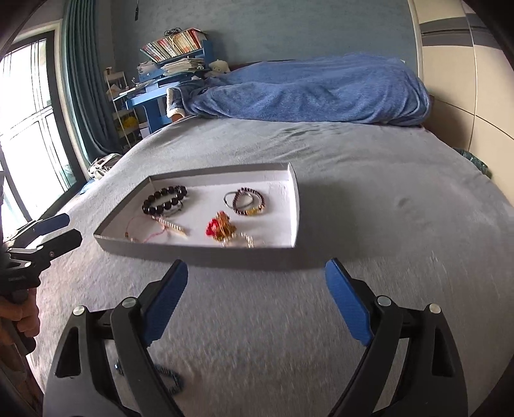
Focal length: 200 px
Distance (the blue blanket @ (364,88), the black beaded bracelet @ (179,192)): 880 mm.
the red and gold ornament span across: 34 mm.
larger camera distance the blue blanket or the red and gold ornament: The blue blanket.
